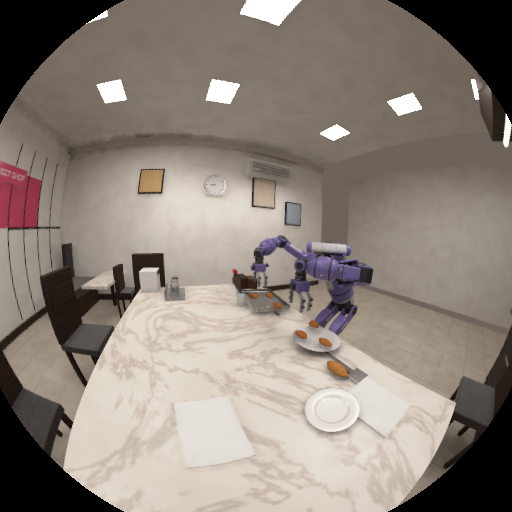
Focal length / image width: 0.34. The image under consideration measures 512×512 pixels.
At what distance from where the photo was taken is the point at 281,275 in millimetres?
4164

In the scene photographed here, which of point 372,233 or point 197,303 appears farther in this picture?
point 372,233

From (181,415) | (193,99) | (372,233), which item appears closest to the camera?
(181,415)

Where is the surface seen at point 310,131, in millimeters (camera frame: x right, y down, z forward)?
(1016, -2321, 2545)

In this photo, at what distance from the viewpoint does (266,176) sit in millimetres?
3420

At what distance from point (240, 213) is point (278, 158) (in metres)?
1.665

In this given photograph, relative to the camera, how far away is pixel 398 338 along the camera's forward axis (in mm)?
1728

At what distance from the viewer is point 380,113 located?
4.880 feet

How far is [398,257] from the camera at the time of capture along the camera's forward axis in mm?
3539

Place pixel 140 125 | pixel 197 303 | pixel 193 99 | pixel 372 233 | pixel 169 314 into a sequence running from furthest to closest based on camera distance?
pixel 372 233 → pixel 140 125 → pixel 193 99 → pixel 197 303 → pixel 169 314

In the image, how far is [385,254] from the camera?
392.8 cm

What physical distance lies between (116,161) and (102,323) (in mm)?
3030

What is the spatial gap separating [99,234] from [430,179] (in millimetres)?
7494

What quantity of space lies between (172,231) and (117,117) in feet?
8.143

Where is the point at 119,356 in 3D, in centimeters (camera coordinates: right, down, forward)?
(-66.0, 48.6, 55.3)

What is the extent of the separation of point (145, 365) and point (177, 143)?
3.684m

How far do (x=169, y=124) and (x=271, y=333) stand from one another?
11.528 ft

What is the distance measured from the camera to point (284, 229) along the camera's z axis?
4.025 metres

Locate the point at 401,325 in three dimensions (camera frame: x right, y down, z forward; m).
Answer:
(2.469, 1.180, 2.044)

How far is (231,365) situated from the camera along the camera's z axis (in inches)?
26.23

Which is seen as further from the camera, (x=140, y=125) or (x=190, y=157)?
(x=190, y=157)

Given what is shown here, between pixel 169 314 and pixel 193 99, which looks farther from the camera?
pixel 193 99

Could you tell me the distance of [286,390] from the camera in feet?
1.711
